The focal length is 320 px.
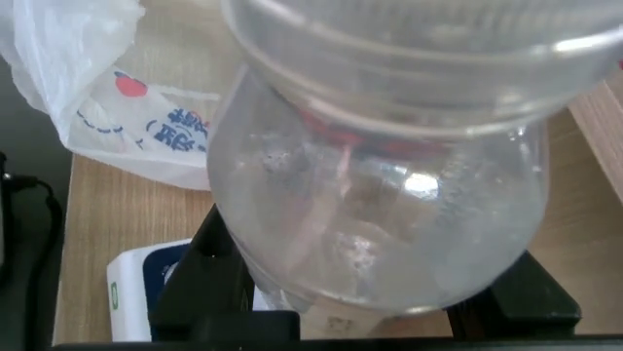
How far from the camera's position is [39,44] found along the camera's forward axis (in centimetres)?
19.9

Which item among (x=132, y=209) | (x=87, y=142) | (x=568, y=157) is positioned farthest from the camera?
(x=568, y=157)

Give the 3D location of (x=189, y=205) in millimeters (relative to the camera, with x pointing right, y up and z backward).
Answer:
(-114, -28, -296)

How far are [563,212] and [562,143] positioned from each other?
0.274ft

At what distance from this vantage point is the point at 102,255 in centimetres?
24.4

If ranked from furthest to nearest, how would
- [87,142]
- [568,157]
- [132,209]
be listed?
1. [568,157]
2. [132,209]
3. [87,142]

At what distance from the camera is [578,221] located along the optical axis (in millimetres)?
371

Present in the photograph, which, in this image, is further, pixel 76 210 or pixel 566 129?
pixel 566 129

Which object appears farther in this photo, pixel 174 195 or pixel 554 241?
pixel 554 241

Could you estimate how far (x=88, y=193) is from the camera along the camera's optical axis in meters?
0.26

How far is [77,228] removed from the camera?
243mm

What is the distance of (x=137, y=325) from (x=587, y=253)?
0.46 metres

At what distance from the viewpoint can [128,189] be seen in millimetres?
274

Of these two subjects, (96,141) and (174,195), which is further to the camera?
(174,195)

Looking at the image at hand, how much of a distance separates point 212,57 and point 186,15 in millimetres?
54

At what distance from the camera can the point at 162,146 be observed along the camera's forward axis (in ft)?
0.85

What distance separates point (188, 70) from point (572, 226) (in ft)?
1.58

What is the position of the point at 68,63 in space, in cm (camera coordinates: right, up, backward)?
(-15.9, 7.3, -20.6)

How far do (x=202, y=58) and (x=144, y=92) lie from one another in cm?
9.0

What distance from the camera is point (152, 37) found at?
1.134ft

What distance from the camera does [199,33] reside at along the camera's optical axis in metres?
0.38

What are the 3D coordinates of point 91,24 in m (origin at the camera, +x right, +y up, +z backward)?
(-0.157, 0.107, -0.225)

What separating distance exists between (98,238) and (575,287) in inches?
19.76
